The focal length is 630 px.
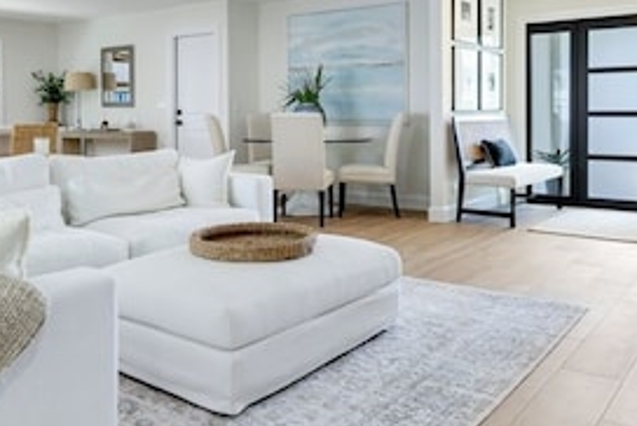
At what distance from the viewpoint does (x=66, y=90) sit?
872cm

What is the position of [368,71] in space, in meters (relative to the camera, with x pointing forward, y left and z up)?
(6.94, -0.53, 1.61)

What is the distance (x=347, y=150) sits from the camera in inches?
287

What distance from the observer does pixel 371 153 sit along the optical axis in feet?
23.5

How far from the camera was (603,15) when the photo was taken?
6.50 meters

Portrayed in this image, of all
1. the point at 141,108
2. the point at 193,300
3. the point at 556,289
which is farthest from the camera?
the point at 141,108

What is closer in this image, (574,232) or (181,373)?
(181,373)

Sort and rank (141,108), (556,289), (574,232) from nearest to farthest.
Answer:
(556,289) → (574,232) → (141,108)

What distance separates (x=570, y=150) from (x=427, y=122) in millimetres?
1606

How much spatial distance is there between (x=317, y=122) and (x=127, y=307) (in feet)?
11.8

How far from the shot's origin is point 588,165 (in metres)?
6.96

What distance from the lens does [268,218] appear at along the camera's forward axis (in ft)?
14.3

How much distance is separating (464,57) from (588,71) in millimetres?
1460

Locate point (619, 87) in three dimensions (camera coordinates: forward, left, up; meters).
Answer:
(6.66, -3.00, 1.32)

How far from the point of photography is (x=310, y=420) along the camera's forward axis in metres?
2.31

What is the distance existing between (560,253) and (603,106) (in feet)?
8.60

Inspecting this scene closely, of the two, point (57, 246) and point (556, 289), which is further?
point (556, 289)

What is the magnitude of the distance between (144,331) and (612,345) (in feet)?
6.88

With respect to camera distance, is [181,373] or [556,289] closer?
[181,373]

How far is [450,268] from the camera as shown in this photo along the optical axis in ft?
14.5

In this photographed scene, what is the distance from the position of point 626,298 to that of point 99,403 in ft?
10.1

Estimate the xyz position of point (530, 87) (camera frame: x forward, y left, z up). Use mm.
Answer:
(7153, -2300, 1437)

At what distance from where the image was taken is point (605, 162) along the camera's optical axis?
6.86 m
